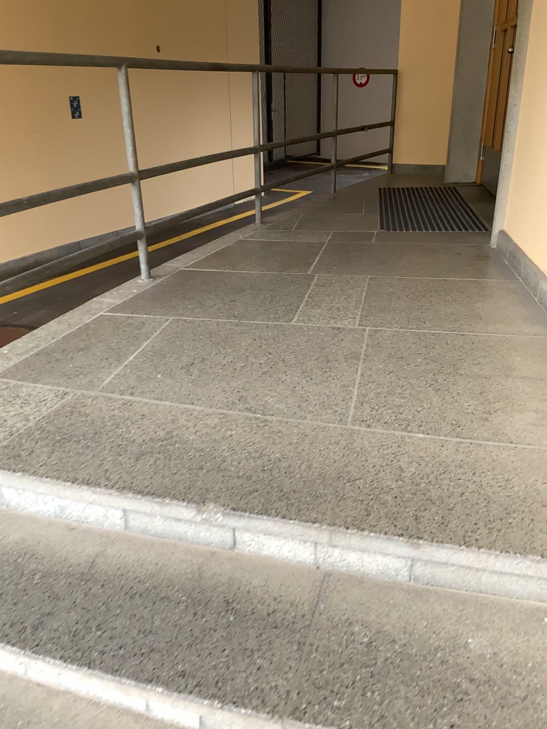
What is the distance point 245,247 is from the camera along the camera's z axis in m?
3.33

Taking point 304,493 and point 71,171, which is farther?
point 71,171

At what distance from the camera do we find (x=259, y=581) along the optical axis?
1.28 metres

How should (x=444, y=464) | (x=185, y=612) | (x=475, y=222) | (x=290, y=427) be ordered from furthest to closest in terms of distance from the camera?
(x=475, y=222), (x=290, y=427), (x=444, y=464), (x=185, y=612)

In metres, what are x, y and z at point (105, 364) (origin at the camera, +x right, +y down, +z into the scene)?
(-0.55, 0.03, 1.98)

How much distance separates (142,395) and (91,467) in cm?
36

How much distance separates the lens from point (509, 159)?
3.07 meters

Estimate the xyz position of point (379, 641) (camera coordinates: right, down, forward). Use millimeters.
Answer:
(200, 534, 1139)

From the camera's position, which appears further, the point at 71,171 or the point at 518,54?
the point at 518,54

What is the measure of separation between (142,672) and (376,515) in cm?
54

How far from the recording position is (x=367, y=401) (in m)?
1.71

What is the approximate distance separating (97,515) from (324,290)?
4.98ft

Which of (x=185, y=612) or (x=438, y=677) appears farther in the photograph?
(x=185, y=612)

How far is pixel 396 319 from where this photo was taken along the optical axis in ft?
7.59

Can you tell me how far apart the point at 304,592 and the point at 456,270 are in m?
2.04

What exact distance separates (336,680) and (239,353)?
1.16 meters

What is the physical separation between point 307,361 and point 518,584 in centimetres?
95

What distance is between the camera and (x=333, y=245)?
3381 millimetres

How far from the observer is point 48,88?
7.00 ft

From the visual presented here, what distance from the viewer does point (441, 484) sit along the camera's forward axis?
53.0 inches

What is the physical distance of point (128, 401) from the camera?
1747 millimetres

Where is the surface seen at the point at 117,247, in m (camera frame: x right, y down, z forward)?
(-0.67, -0.47, 2.60)

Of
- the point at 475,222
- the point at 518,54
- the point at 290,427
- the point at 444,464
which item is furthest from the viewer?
the point at 475,222
